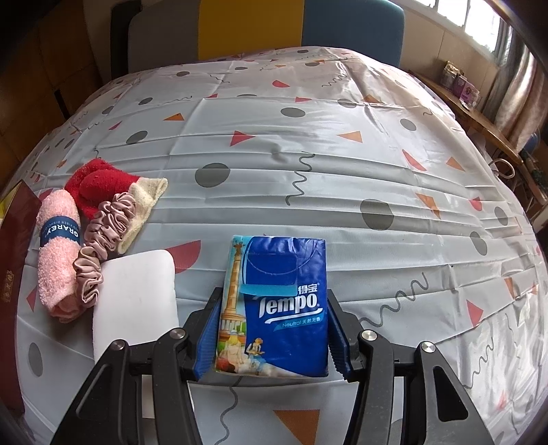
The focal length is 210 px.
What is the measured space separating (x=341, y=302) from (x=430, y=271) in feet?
0.275

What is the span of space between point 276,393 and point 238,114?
27.7cm

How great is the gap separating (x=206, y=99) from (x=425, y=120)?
1.123 feet

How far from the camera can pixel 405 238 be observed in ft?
0.474

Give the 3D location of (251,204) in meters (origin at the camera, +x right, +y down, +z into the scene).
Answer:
(-0.015, -0.025, 0.153)

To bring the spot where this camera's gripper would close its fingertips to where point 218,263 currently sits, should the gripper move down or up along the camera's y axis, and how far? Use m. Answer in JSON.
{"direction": "up", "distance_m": 0.021}

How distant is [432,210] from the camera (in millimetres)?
161

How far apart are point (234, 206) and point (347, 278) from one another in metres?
0.094

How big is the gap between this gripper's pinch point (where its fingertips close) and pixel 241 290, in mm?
36

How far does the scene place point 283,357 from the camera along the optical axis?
84 mm

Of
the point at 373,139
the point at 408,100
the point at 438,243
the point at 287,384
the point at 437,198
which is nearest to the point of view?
the point at 287,384

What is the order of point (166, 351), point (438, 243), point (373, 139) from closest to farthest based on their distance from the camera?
point (166, 351) < point (438, 243) < point (373, 139)

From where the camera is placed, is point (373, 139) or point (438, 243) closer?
point (438, 243)

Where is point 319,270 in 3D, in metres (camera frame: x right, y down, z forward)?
(0.024, 0.016, 0.102)

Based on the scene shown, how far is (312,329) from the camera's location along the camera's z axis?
8.9 centimetres

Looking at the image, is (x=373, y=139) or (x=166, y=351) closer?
(x=166, y=351)

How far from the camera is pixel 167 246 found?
0.133m

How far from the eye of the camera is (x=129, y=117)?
0.245m

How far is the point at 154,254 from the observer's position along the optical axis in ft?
0.355

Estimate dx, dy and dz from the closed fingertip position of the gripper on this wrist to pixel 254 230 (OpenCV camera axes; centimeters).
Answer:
(-1.3, -4.2, 1.4)

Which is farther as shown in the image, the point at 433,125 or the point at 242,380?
the point at 433,125

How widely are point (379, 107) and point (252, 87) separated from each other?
0.687 feet

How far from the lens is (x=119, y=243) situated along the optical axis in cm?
11.8

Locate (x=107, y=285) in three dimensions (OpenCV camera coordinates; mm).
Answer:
(-99, 28, 96)

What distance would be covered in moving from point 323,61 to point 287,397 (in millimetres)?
530

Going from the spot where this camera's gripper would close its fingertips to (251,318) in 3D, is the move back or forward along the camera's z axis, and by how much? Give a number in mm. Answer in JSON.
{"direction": "back", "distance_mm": 37}

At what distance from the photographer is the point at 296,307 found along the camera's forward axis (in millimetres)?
94
